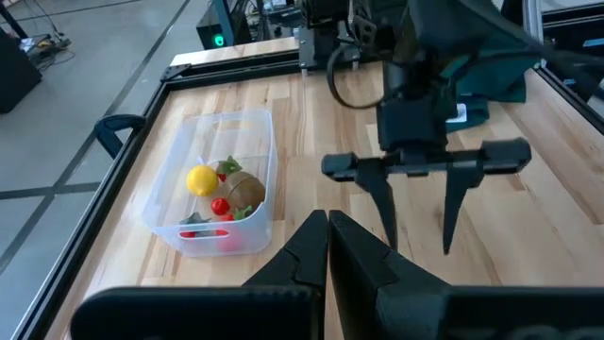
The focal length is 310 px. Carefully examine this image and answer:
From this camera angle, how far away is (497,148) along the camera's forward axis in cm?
27.6

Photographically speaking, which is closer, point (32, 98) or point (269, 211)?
point (269, 211)

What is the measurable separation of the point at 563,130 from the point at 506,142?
10.28 inches

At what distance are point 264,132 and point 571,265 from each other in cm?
45.2

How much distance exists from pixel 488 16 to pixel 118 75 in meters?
3.33

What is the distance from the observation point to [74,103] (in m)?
2.61

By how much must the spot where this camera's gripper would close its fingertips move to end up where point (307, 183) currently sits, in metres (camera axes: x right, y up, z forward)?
(-0.006, 0.003, 0.344)

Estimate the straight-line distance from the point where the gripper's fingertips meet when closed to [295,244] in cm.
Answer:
3.5

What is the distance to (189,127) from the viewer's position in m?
0.59

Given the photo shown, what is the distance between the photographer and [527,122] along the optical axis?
46.8 centimetres

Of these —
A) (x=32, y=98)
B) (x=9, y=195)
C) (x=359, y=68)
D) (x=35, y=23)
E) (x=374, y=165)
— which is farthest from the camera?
(x=35, y=23)

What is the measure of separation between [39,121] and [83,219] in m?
2.80

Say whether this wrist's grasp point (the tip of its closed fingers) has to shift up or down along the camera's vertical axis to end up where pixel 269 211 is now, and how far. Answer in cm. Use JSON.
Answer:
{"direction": "down", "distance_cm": 3.0}

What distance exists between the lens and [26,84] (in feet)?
9.44

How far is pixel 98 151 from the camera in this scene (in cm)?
208.3

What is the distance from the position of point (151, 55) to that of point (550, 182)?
3447 millimetres

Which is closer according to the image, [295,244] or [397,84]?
[295,244]

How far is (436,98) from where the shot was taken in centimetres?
28.0

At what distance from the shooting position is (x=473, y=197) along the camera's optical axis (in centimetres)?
39.1

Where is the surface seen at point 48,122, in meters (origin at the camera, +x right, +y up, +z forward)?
(-2.080, 0.413, 2.456)

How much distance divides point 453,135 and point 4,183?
2.70 m

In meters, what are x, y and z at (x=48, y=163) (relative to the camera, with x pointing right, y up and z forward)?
(-1.761, 0.064, 2.080)

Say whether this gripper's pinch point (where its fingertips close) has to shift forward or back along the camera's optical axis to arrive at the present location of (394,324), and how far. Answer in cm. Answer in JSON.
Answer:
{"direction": "back", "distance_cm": 5.8}

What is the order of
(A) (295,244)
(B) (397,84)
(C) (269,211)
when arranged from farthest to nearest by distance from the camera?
1. (C) (269,211)
2. (B) (397,84)
3. (A) (295,244)

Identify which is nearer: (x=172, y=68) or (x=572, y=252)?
(x=572, y=252)

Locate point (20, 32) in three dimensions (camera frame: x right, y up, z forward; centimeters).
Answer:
(-326.4, 161.3, 348.3)

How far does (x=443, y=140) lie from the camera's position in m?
0.28
